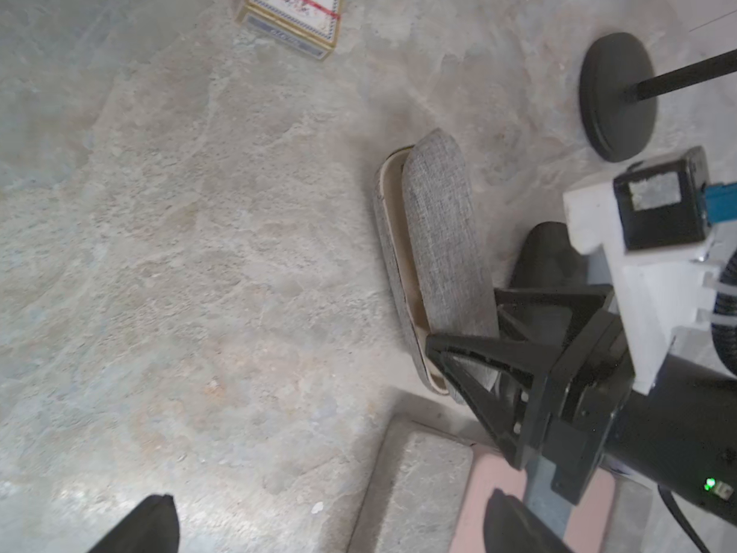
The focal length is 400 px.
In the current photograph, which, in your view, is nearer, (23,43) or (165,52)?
(23,43)

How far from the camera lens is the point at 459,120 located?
0.327 m

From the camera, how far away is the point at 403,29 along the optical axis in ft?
0.967

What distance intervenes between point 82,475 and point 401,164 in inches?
9.88

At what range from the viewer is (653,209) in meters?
0.188

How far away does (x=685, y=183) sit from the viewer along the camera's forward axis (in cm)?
18.1

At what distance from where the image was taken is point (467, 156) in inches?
13.11

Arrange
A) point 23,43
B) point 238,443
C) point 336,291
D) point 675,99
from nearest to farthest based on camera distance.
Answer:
point 23,43 < point 238,443 < point 336,291 < point 675,99

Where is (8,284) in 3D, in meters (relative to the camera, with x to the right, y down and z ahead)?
(-0.174, 0.004, 0.179)

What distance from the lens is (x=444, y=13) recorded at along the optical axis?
0.314 metres

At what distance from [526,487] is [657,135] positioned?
0.393m

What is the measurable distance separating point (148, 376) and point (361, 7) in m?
0.259

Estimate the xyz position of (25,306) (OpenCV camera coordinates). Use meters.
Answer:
(-0.169, 0.014, 0.183)

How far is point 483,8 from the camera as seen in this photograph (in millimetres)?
335

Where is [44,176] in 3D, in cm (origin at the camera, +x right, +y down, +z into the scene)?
(-16.0, -4.6, 18.5)

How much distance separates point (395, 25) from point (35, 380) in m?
0.302

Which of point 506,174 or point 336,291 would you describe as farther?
point 506,174

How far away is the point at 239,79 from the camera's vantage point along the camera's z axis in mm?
234

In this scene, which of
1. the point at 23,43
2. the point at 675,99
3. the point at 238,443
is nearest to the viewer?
the point at 23,43

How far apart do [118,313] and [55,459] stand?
75 mm

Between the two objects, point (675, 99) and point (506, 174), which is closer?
point (506, 174)

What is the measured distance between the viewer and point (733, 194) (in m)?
0.176

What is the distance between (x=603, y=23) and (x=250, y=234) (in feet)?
1.335
